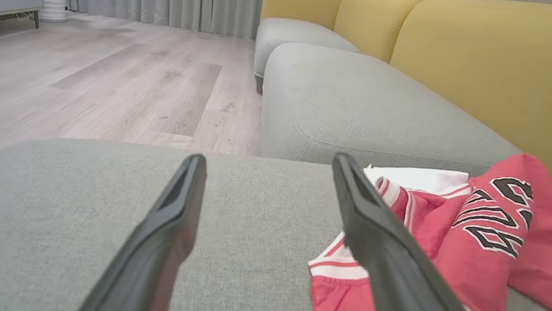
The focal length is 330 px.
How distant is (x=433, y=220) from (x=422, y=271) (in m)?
0.296

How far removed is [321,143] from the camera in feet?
2.036

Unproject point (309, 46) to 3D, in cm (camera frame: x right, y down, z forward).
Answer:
(14.9, -48.0, 141.1)

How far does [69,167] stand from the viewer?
349mm

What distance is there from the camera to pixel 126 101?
1.444 m

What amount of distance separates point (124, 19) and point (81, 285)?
3.713 m

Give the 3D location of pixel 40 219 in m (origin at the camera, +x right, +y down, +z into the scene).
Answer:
(-0.201, 0.055, 0.271)

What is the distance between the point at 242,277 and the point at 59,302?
122mm

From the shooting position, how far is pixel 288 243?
0.943 feet

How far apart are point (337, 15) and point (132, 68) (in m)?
1.657

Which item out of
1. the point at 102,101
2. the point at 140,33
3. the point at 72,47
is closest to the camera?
the point at 102,101

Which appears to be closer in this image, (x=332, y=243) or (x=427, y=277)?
(x=427, y=277)

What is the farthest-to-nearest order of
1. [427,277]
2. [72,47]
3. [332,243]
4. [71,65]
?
[72,47] > [71,65] > [332,243] > [427,277]

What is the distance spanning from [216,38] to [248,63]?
925mm

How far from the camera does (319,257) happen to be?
27.2 cm

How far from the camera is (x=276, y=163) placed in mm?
443

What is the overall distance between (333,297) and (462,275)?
86 mm

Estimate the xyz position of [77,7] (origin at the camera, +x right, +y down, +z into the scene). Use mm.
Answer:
(-2076, -1543, 3221)

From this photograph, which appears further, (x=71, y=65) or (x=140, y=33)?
(x=140, y=33)

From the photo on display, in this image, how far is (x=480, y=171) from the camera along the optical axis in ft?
2.130

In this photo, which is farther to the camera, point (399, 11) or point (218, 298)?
point (399, 11)

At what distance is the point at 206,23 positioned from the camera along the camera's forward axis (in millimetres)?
3412

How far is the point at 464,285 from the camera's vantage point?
21.2cm
